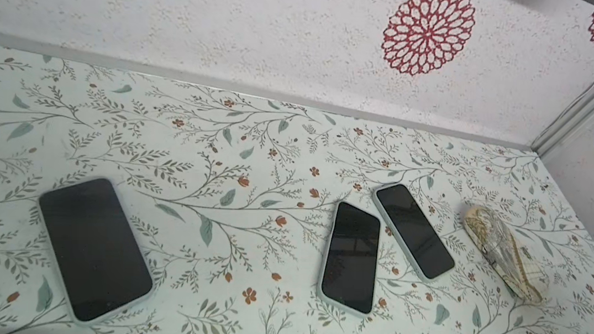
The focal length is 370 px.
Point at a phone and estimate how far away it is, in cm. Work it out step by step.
Position in the image: (101, 265)
Opposite edges: (75, 184), (116, 310)
Size in the image = sqrt((116 - 75)**2 + (310 - 184)**2) = 133 px
True size ~ 13.9 cm
Depth = focal length * true size / size in the image = 370 * 13.9 / 133 = 38.7 cm
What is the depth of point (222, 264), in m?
0.421
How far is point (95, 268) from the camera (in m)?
0.362
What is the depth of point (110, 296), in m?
0.353
